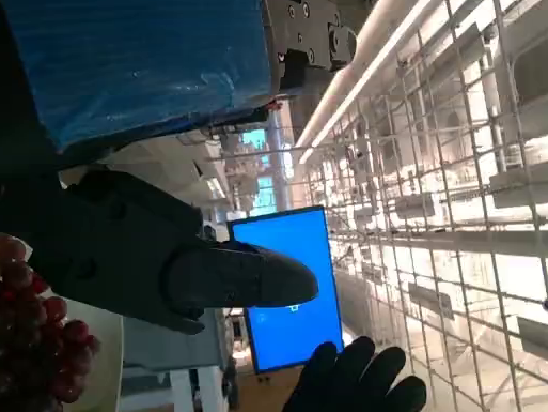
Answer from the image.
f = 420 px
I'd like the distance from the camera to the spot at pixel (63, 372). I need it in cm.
About 29.2 cm from the camera.
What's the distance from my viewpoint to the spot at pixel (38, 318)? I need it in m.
Looks like 0.291 m.
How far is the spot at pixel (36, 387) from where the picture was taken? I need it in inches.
The spot at pixel (36, 387) sits about 11.1 in away.
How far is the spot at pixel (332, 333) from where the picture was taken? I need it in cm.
Around 149.5 cm.
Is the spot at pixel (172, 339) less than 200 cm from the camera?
Yep.
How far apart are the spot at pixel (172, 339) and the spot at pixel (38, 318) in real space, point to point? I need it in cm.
Roughly 94.0 cm.
